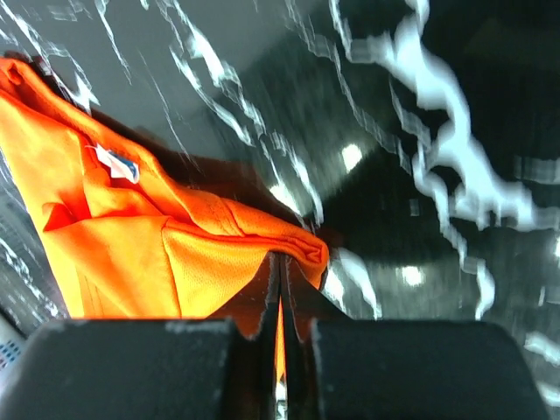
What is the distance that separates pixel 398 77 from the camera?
0.09m

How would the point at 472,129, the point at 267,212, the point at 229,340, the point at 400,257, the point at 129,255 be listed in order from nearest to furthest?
the point at 229,340 < the point at 472,129 < the point at 400,257 < the point at 267,212 < the point at 129,255

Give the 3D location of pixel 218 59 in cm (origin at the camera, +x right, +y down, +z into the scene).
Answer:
(-2.3, -5.5, 12.1)

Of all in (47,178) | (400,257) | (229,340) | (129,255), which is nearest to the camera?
(229,340)

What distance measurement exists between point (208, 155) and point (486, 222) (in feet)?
0.35

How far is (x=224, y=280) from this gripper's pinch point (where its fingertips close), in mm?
29

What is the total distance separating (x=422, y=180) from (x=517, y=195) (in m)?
0.03

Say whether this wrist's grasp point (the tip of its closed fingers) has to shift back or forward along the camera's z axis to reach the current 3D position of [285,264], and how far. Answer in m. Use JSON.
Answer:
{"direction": "back", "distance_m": 0.023}

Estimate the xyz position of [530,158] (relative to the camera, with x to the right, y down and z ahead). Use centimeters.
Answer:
(6.4, -1.4, 8.7)

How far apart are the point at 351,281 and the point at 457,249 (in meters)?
0.04

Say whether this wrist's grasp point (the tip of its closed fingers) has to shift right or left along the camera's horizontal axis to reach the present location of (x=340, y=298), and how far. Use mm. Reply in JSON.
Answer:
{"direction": "right", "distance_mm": 27}

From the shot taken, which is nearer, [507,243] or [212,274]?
[507,243]

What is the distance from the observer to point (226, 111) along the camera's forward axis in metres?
0.13

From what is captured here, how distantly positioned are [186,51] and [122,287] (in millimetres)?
137

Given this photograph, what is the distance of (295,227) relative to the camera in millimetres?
139

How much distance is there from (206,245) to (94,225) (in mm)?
80

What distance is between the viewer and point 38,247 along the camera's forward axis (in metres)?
0.34

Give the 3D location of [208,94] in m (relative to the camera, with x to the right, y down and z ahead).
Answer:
(-0.029, -0.046, 0.131)

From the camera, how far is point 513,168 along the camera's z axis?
91 millimetres

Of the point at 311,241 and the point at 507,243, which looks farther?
the point at 311,241

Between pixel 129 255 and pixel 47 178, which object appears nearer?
pixel 129 255

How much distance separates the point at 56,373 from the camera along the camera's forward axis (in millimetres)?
31

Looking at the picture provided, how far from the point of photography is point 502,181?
93 millimetres

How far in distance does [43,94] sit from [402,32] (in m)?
0.19

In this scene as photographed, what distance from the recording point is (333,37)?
0.10 metres

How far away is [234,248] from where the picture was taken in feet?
0.48

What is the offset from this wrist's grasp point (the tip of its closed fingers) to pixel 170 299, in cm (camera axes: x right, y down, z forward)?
(-6.1, 2.8, 4.0)
